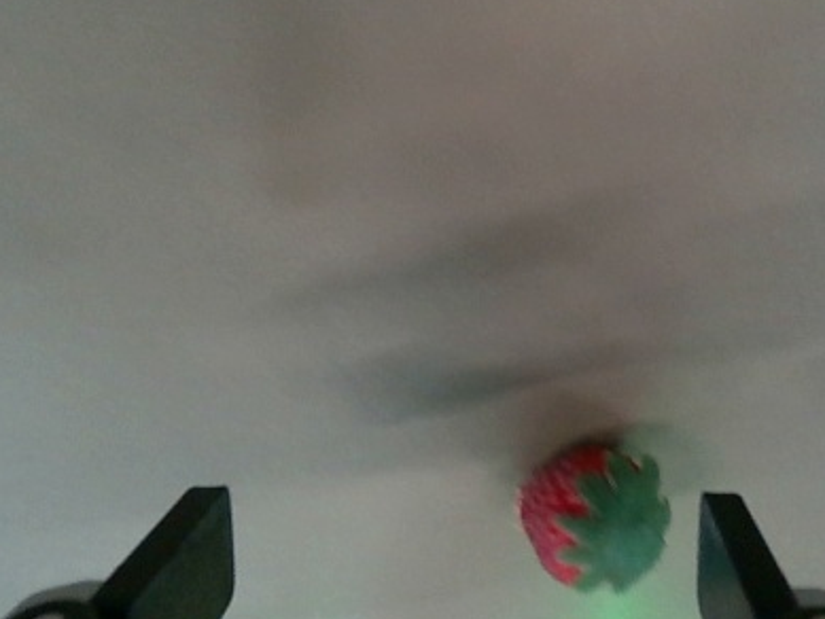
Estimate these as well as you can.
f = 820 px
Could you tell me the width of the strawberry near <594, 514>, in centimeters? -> 3.0 cm
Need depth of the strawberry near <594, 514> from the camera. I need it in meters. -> 0.172 m
